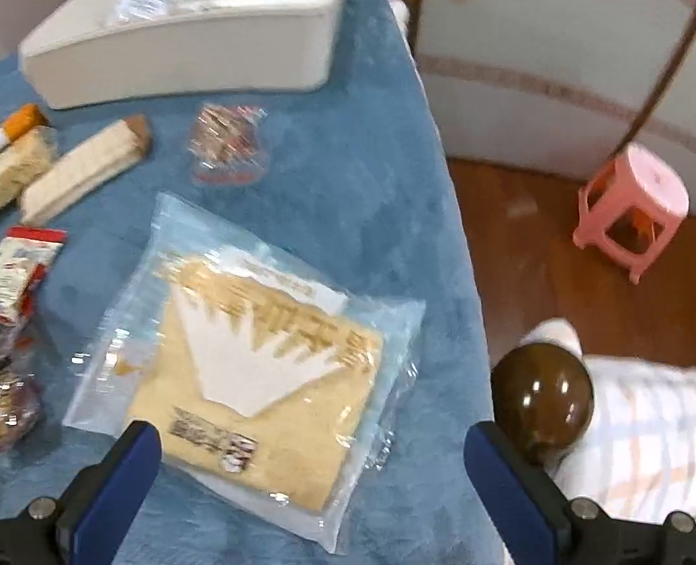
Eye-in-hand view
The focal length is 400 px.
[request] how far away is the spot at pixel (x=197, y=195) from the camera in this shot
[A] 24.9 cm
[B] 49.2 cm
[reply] A
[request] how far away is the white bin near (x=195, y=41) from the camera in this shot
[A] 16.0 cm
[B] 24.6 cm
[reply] B
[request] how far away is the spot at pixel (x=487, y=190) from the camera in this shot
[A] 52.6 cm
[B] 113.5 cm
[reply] B
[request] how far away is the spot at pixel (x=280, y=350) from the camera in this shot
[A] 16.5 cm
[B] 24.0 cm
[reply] A
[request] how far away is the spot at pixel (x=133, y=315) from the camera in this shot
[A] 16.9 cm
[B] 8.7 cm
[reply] A
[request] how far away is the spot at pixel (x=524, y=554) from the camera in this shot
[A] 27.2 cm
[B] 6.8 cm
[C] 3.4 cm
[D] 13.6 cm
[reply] B
